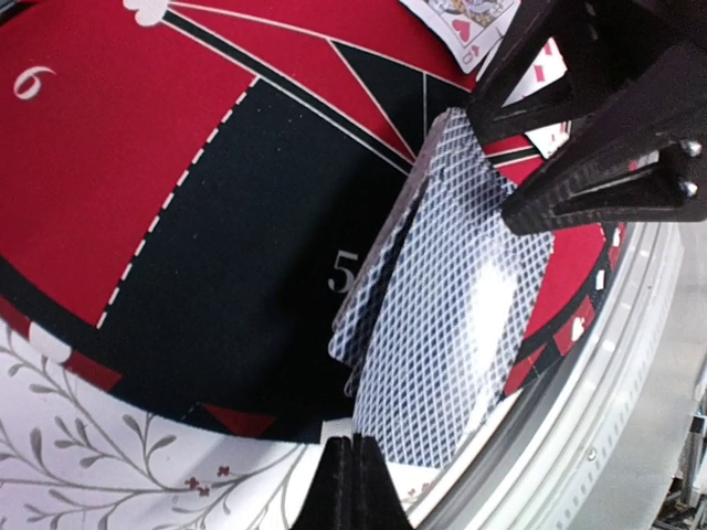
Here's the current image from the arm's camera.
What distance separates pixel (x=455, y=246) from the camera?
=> 4.5 inches from the camera.
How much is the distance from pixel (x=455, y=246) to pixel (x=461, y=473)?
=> 4.3 inches or so.
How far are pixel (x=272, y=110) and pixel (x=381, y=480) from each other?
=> Close to 4.1 inches.
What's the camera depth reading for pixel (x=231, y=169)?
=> Close to 4.1 inches.
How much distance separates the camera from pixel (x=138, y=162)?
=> Somewhere near 3.6 inches.
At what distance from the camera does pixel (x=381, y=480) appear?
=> Depth: 2.7 inches.
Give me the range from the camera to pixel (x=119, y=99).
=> Somewhere near 3.4 inches.
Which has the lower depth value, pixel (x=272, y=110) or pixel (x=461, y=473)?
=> Should be pixel (x=272, y=110).
